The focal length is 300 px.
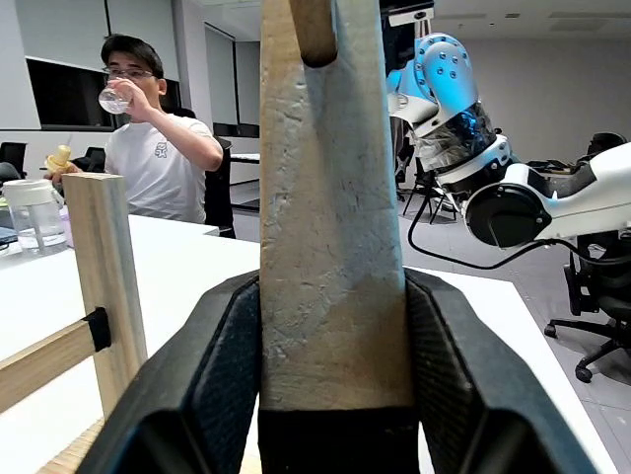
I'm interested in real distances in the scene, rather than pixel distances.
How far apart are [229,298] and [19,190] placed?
790 millimetres

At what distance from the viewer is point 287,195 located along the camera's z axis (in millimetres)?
81

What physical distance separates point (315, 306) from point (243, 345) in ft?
0.07

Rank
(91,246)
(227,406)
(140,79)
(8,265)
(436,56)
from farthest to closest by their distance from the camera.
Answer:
1. (140,79)
2. (8,265)
3. (436,56)
4. (91,246)
5. (227,406)

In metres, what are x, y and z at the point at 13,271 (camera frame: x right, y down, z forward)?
(-0.590, 0.027, 0.559)

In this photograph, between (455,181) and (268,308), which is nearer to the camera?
(268,308)

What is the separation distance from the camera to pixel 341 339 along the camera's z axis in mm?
77

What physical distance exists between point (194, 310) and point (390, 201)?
0.183ft

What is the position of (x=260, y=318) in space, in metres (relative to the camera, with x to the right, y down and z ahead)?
(-0.017, 0.017, 0.080)

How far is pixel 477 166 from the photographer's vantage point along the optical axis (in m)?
0.32

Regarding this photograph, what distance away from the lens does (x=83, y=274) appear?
21.6cm

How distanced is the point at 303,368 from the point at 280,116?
69 millimetres

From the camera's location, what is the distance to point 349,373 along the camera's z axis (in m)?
0.07

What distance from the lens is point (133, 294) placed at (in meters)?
0.23

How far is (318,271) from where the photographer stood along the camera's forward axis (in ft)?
0.26

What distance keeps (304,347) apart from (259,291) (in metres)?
0.02

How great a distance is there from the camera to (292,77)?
85 millimetres

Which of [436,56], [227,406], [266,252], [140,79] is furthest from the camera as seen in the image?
[140,79]

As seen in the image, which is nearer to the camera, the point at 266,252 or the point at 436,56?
the point at 266,252

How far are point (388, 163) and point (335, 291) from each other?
0.124 feet

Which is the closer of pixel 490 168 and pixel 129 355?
pixel 129 355

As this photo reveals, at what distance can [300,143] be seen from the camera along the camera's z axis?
8.2cm

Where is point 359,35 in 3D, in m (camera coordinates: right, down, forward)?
(0.010, -0.063, 0.085)
